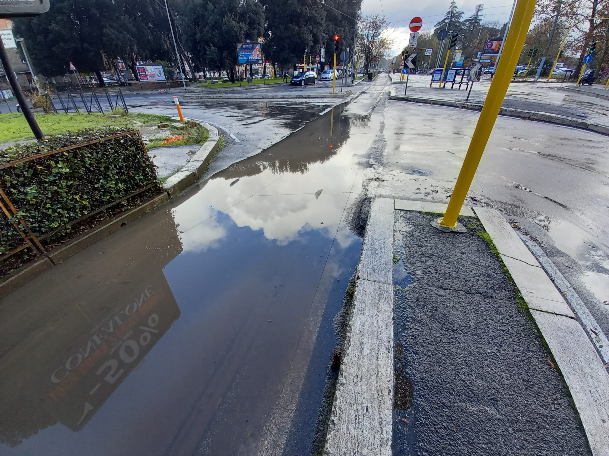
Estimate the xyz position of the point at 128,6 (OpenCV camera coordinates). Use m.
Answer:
(-22.12, -27.87, 32.62)

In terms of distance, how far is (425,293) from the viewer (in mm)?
2510

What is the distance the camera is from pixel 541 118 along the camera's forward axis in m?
11.0

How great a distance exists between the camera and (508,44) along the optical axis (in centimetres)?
251

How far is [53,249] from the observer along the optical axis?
3332 millimetres

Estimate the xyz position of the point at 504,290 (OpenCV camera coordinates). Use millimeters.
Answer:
(1918, 604, 2496)

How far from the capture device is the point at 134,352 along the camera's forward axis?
90.8 inches

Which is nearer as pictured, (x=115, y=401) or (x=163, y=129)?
(x=115, y=401)

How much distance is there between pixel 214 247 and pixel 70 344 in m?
1.71

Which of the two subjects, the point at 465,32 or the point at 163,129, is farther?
the point at 465,32

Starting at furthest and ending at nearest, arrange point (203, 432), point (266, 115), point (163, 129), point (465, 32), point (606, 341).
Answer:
point (465, 32) > point (266, 115) > point (163, 129) > point (606, 341) > point (203, 432)

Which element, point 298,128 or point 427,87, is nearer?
point 298,128

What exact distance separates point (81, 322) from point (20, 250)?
137 cm

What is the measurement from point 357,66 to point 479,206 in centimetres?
5542

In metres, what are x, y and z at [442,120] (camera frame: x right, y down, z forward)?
(6.02, -4.70, 11.33)

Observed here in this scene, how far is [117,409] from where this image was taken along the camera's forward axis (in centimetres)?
190

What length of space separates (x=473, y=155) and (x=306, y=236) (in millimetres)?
2269

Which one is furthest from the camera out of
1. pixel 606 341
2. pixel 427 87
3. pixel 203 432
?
pixel 427 87

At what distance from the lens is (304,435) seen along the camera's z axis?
5.77 feet

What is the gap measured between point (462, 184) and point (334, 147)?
5.09 m

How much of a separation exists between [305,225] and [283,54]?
39907 mm

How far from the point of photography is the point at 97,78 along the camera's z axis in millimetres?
35875

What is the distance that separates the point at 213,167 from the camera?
647cm
